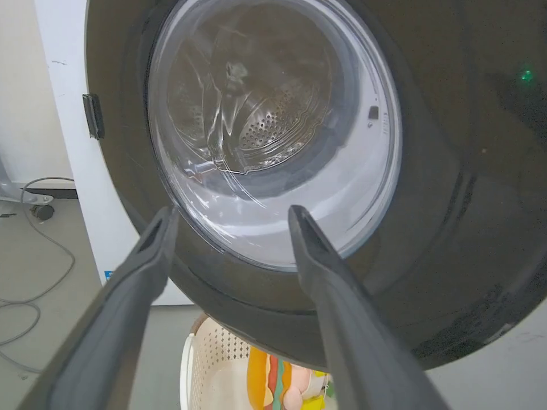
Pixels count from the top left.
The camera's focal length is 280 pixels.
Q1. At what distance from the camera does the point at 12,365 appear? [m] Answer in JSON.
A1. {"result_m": 0.492}

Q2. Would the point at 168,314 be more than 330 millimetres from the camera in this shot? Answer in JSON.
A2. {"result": true}

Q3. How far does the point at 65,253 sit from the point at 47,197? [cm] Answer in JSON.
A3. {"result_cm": 29.8}

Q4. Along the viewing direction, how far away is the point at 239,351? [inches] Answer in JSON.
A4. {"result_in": 21.9}

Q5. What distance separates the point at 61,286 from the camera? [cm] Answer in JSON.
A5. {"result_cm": 66.9}

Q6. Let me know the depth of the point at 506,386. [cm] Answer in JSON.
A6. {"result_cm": 61.8}

